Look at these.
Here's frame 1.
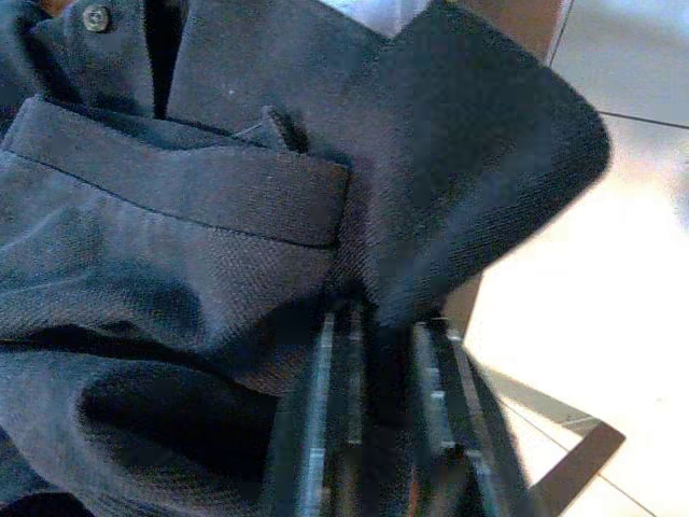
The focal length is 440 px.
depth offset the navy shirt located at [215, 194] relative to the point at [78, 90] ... -0.04 metres
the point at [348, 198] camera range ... 0.10 metres
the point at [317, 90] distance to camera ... 0.10 metres
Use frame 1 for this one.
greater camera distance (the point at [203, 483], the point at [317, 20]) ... The point at [317, 20]
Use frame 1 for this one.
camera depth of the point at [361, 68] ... 0.10 metres
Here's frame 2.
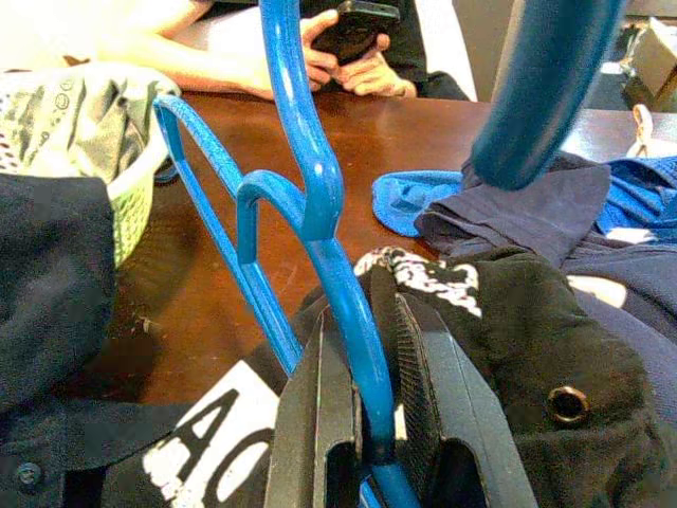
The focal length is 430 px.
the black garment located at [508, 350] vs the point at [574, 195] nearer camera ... The black garment located at [508, 350]
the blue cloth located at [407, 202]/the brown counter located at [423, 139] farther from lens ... The brown counter
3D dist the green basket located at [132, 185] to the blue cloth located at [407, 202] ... 0.22 metres
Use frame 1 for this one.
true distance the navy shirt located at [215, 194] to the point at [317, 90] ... 0.04 metres
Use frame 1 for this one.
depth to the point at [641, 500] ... 0.64 metres
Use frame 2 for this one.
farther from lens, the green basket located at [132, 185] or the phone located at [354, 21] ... The phone
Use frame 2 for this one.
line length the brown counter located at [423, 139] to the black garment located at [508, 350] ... 0.37 metres
